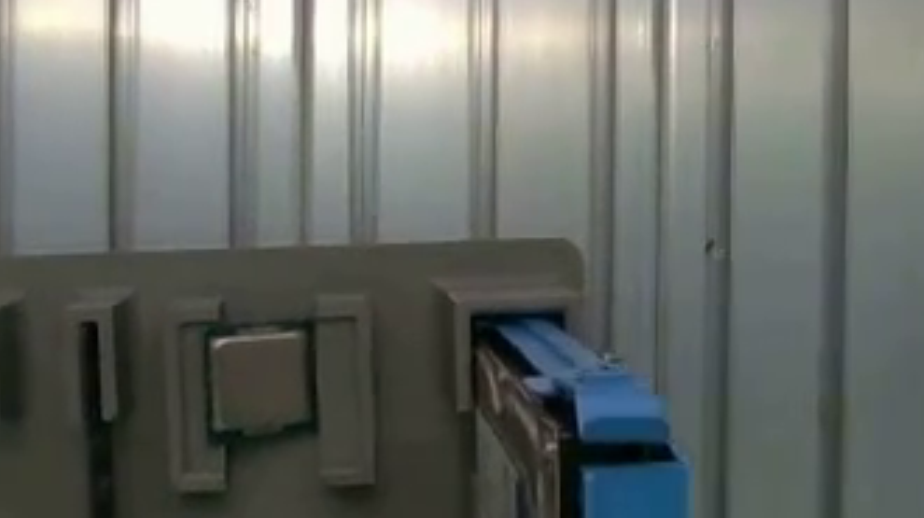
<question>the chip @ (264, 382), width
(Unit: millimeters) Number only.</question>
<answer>31</answer>
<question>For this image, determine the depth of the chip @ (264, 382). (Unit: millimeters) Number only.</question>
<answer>352</answer>
